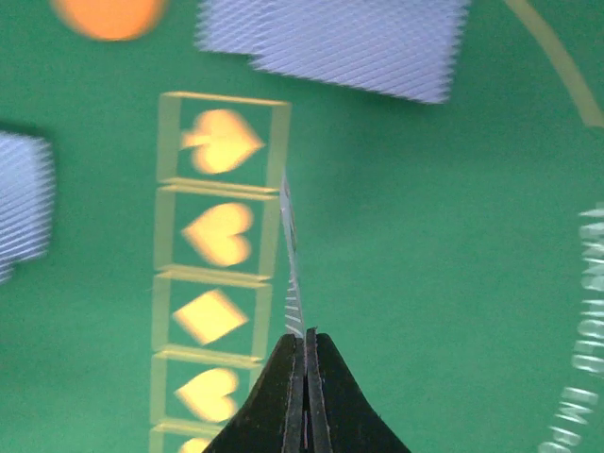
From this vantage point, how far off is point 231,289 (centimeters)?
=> Looks like 18.9 centimeters.
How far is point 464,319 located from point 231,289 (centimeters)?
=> Approximately 12.0 centimeters.
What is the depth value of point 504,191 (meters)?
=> Maybe 0.176 meters.
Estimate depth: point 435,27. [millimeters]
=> The camera is 161 millimeters from point 435,27.
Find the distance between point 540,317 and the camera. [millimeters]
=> Point 540,317 sits about 186 millimeters away.
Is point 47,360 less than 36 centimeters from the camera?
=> Yes.
